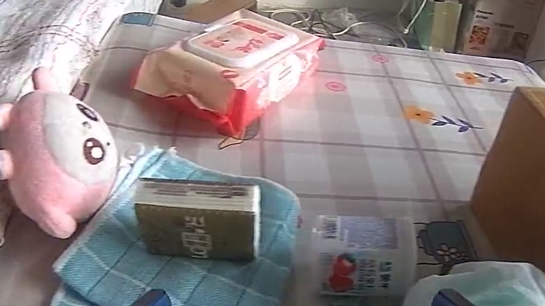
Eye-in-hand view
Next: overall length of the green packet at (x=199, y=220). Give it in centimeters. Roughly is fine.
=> 8 centimeters
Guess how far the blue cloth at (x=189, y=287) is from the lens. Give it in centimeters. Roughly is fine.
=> 30 centimeters
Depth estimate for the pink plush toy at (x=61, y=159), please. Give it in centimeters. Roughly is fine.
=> 29 centimeters
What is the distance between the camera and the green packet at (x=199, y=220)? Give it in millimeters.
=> 294 millimeters
